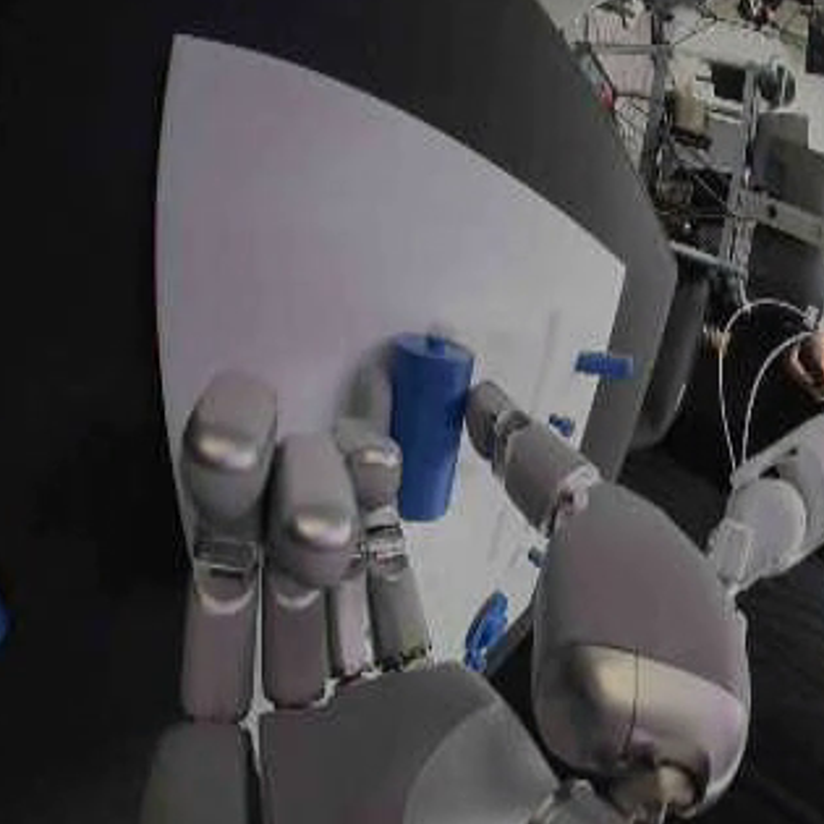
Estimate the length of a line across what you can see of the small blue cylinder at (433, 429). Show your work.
True size: about 3.0 cm
Edge pixels: (391, 429), (461, 429)
Size in the image = 461 - 391 = 70 px
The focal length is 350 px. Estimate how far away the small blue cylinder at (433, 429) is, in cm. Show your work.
Distance = focal length * true size / size in the image = 350 * 3.0 / 70 = 15.0 cm
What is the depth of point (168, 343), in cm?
8.1
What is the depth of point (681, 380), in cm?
125.0
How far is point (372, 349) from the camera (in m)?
0.136
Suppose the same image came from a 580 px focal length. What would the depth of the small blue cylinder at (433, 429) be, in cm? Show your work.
Distance = focal length * true size / size in the image = 580 * 3.0 / 70 = 24.9 cm
